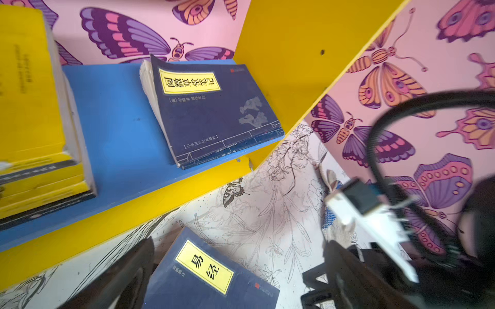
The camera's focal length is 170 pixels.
If the yellow book near (33, 144) were knocked directly away from the yellow label near (195, 260), would it slide toward the right or left edge of the picture?
(A) left
(B) right
(A) left
If you average the pixel positions of the yellow book near (33, 144) and the yellow label near (195, 260), is the result to the left or right of the yellow label near (195, 260)?
(A) right
(B) left
(B) left
Seen through the front of a slide of this image, which side holds the blue board near (134, 168), right or left?
(A) right
(B) left
(B) left
Mirror this picture across its horizontal midline: is the blue board near (134, 168) now right or left of centre?
(A) left
(B) right
(A) left
Under the convention that brightness falls off with distance from the lens in a depth image, which object shows up more dimly, the yellow book near (33, 144) or the yellow label near (195, 260)?
(A) the yellow book
(B) the yellow label
(B) the yellow label
